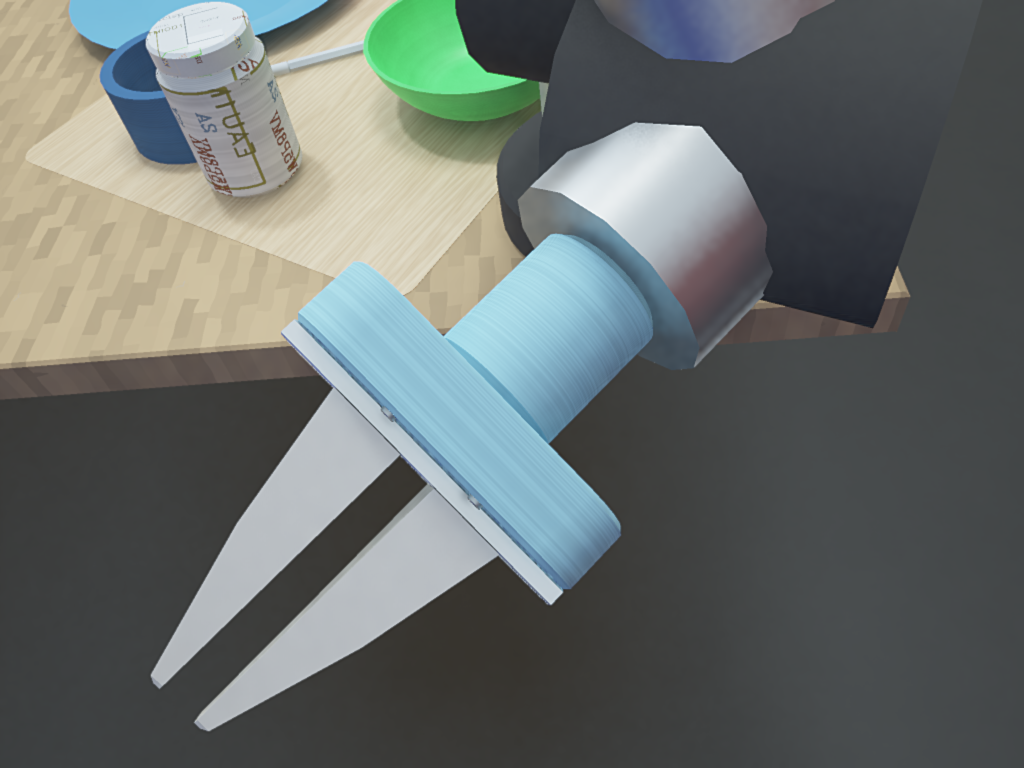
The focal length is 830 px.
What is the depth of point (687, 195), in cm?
22.8
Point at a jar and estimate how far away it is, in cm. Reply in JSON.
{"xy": [225, 98], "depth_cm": 45.2}
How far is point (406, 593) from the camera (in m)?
0.23
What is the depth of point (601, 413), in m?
1.21
